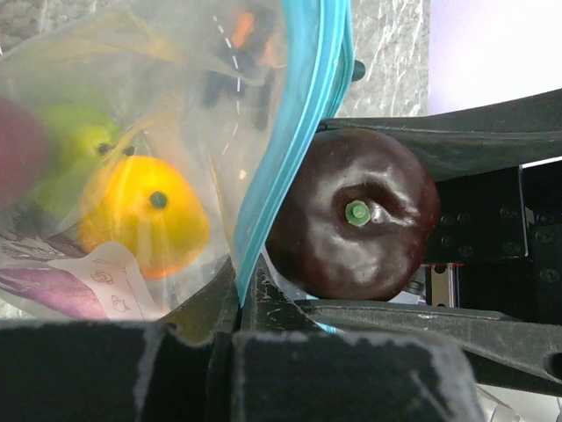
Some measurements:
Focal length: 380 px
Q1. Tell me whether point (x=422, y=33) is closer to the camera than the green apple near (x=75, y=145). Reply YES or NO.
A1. NO.

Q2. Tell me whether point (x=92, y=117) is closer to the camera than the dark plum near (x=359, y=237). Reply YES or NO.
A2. NO.

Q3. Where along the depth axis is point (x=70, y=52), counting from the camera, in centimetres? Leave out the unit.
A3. 24

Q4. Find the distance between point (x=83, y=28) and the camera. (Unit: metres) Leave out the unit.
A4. 0.24

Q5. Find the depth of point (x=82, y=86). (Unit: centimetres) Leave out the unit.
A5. 24

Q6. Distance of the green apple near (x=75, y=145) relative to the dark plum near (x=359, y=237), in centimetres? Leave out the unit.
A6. 19

